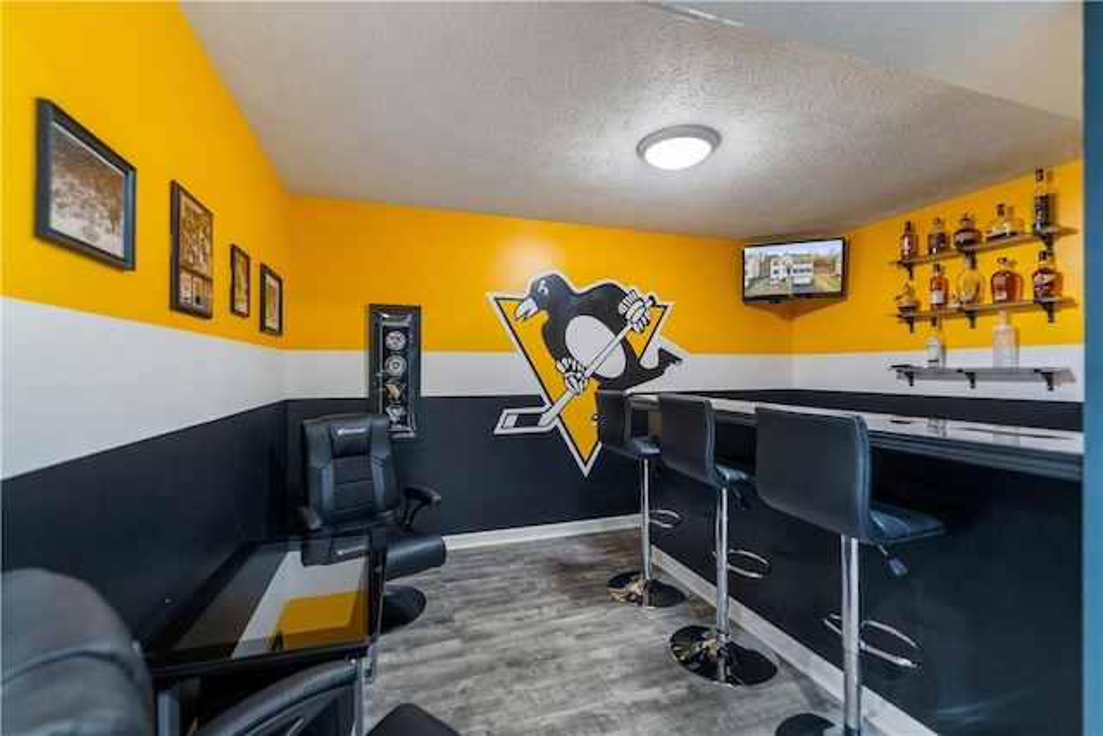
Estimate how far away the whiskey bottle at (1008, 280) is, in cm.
305.6
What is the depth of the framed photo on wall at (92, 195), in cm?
104.9
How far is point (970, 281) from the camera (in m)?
3.27
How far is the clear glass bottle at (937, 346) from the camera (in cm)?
348.6
